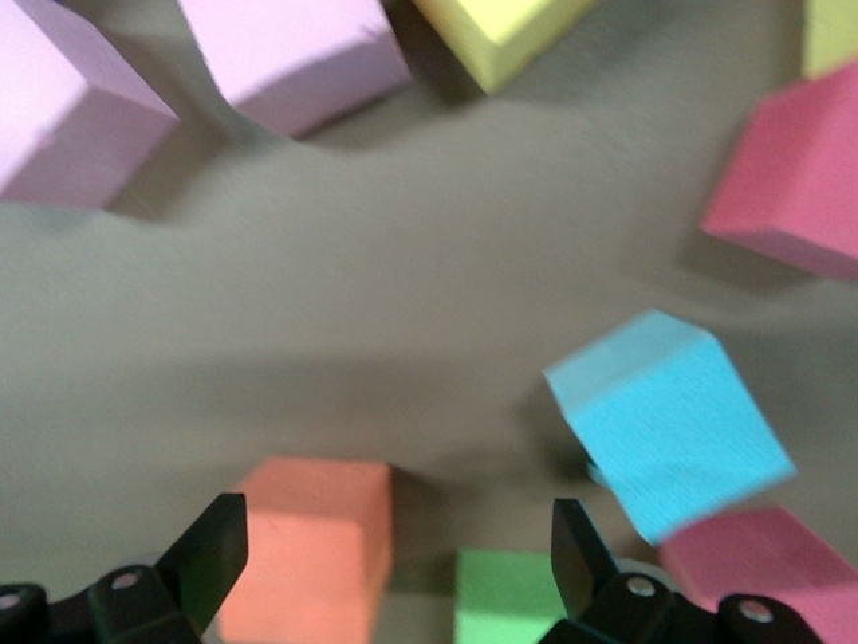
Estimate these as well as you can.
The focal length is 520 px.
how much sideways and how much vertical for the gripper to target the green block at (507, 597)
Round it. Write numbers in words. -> four centimetres right, six centimetres down
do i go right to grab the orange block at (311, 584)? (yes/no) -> no
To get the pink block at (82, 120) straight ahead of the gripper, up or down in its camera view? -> up
